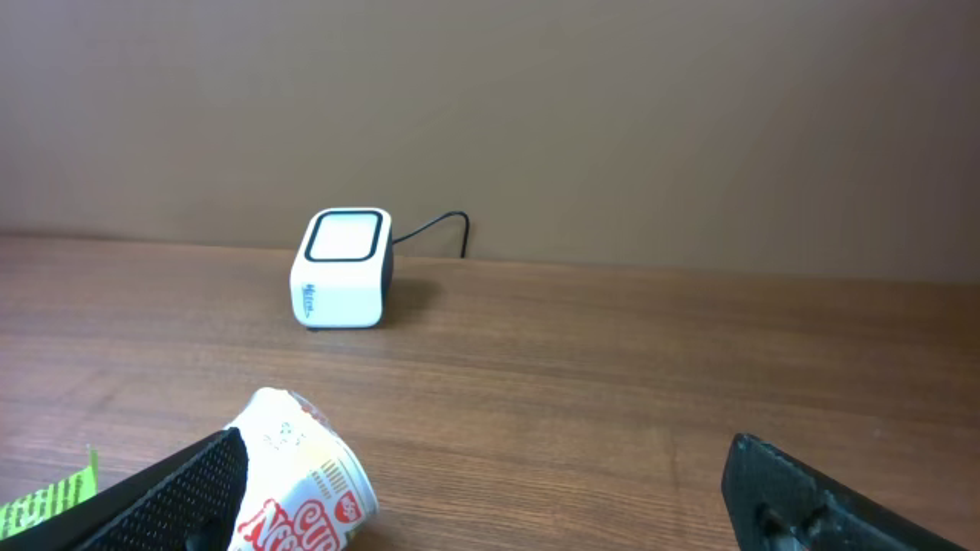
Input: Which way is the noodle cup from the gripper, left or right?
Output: left
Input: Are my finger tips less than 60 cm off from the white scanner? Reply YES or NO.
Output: YES
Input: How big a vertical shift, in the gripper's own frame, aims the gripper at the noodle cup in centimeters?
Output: 10.5 cm down
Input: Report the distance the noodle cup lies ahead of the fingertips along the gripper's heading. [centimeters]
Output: roughly 9.8 cm
